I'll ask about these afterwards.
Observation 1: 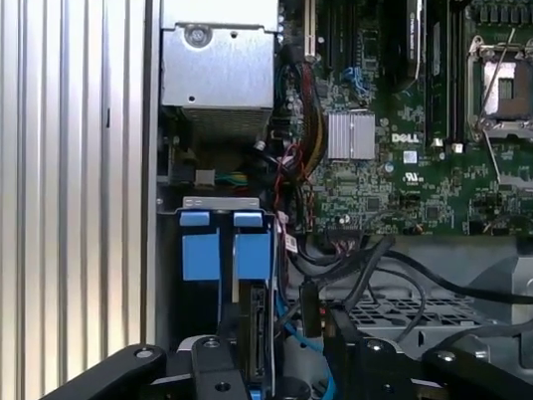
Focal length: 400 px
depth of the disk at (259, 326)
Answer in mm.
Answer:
237 mm
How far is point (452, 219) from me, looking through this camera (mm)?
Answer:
386 mm
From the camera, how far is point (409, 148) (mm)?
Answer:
380 mm
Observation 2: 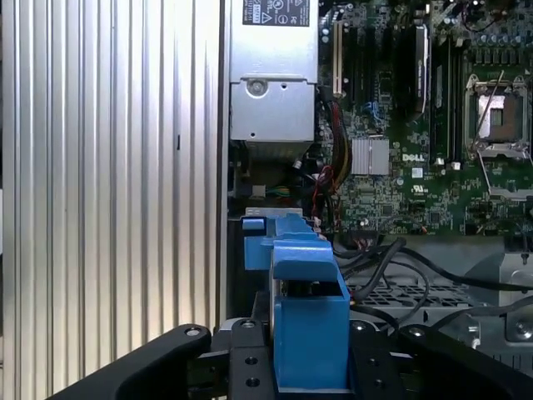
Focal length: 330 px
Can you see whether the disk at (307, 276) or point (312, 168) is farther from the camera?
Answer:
point (312, 168)
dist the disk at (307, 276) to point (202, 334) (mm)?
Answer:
41 mm
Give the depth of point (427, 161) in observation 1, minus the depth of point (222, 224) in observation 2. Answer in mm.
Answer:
140 mm
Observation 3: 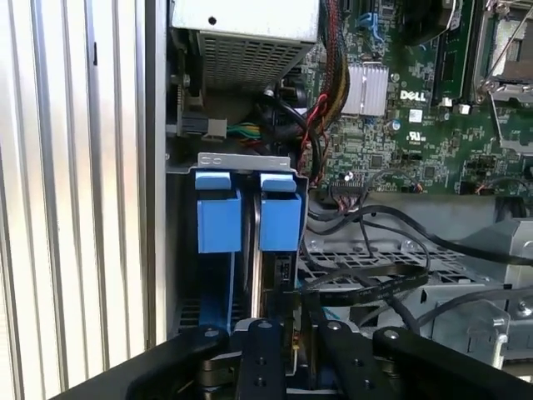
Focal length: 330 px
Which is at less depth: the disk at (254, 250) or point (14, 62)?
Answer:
the disk at (254, 250)
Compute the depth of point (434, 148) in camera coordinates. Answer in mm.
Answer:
322 mm
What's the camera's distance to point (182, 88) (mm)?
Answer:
163 mm
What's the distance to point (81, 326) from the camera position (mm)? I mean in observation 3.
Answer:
308 mm
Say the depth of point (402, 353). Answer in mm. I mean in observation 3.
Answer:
89 mm
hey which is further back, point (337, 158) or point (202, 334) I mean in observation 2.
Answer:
point (337, 158)
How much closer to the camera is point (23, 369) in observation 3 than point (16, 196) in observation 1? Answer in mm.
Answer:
58 mm
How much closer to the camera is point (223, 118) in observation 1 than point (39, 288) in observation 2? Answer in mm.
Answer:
155 mm
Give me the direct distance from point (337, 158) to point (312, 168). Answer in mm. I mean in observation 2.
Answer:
45 mm
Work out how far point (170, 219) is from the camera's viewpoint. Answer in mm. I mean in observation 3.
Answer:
152 mm
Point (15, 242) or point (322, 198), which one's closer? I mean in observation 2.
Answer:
point (322, 198)
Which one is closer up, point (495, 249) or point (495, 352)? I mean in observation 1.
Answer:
point (495, 352)
